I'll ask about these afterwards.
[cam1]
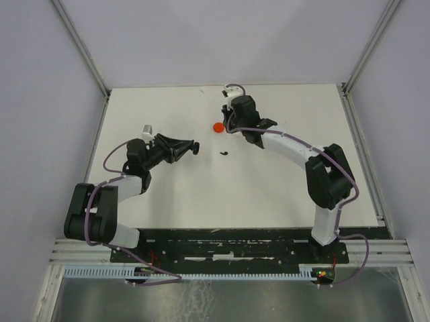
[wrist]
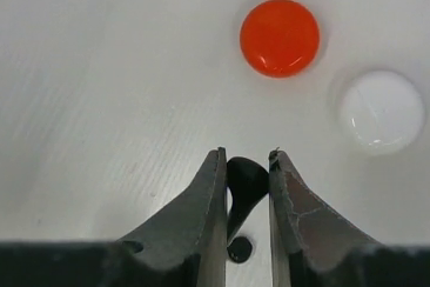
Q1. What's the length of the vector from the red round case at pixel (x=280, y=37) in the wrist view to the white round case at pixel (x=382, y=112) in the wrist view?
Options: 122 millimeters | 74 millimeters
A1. 74 millimeters

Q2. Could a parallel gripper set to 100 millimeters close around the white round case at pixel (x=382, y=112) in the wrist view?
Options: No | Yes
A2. Yes

